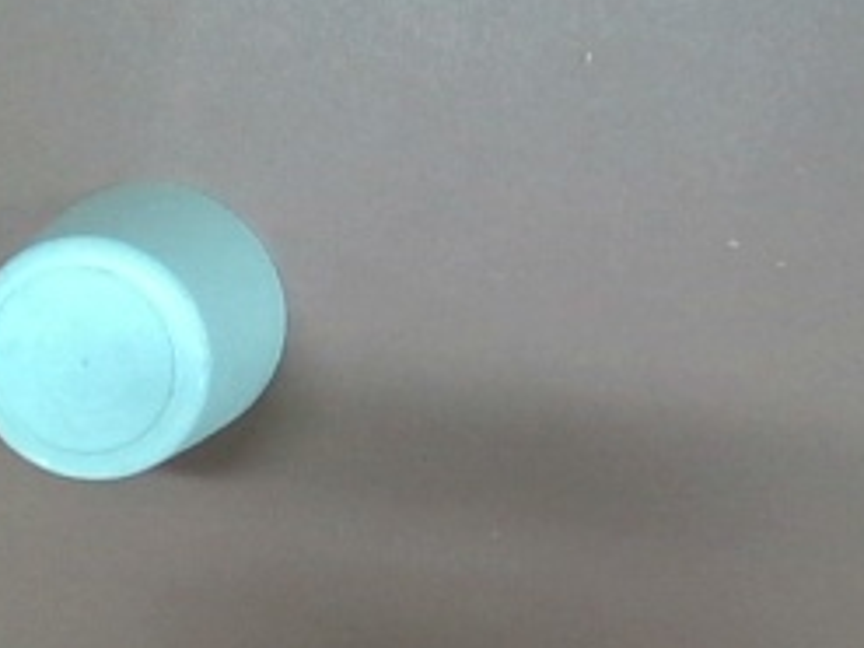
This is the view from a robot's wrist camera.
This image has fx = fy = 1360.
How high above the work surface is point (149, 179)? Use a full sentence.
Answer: Relative to the work surface, the height of point (149, 179) is 0.0 centimetres.
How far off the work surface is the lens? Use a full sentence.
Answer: The camera is 38.6 centimetres above the work surface.
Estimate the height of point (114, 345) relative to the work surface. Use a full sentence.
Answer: Relative to the work surface, the height of point (114, 345) is 8.4 centimetres.
